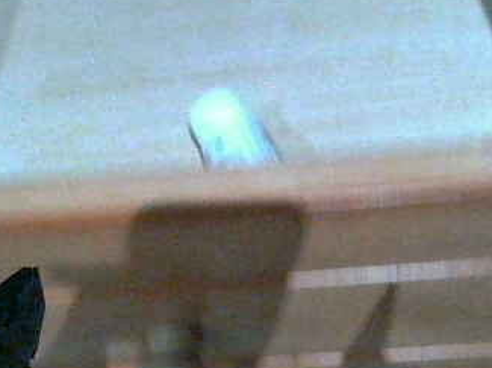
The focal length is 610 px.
How far across, left or right, is the drawer at (485, 115) from the jaws?
A) left 126 mm B) right 126 mm
-> B
Distance from the jaw tips to the drawer at (485, 115) along the approach axis?
A) 118 mm B) 208 mm
-> B
